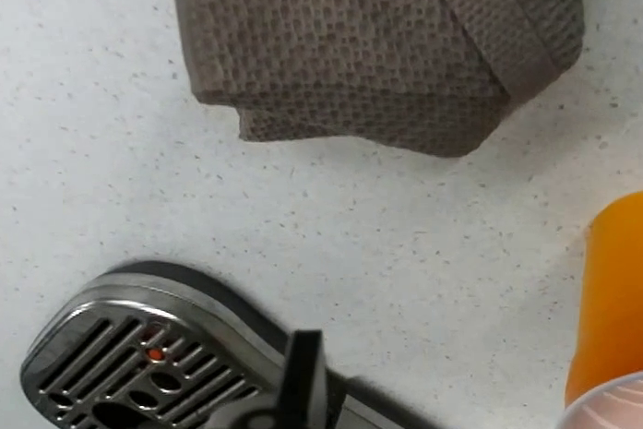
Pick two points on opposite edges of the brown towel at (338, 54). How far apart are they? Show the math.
Real size ≈ 13.2 cm
Endpoints: (184, 54), (577, 54)
Apparent size = 577 - 184 = 393 px
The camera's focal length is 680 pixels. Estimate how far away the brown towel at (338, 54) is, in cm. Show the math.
Depth = focal length · real size / apparent size = 680 · 13.2 / 393 = 22.8 cm
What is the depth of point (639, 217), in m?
0.289
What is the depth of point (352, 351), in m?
0.426
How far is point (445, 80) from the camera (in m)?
0.231
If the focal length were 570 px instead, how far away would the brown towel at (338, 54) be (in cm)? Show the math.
Depth = focal length · real size / apparent size = 570 · 13.2 / 393 = 19.1 cm
